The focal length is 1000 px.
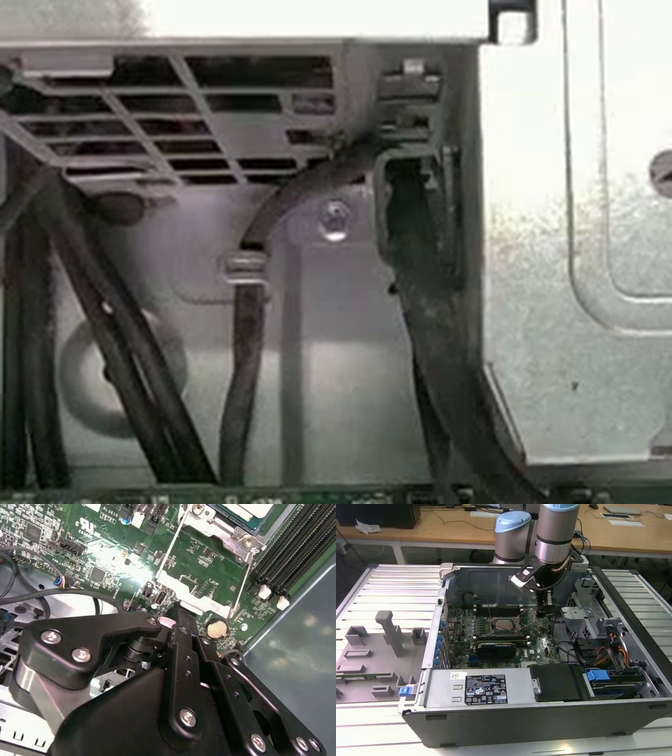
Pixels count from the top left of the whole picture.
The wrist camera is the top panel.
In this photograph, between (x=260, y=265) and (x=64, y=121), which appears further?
(x=260, y=265)

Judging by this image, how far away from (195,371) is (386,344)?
4.2cm

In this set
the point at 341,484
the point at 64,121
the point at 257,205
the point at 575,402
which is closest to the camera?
the point at 575,402

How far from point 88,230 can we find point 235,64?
0.09 meters

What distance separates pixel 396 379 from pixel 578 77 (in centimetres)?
10.4

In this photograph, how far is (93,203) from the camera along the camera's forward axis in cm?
22.0

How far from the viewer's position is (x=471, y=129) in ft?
0.42

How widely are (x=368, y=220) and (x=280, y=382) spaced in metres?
0.04

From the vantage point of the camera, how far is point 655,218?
123 mm

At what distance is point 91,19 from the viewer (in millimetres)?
131

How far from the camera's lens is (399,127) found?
6.25 inches

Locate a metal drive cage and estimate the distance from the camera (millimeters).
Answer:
(670, 124), 125 millimeters

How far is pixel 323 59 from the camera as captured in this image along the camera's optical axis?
137 mm

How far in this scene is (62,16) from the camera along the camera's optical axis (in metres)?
0.13

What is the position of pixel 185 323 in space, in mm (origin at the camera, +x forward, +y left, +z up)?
(221, 33, -16)

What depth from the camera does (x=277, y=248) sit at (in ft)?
0.72

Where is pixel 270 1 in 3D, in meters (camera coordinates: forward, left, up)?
(0.131, 0.008, 0.031)

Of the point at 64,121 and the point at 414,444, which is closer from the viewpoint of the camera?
the point at 64,121
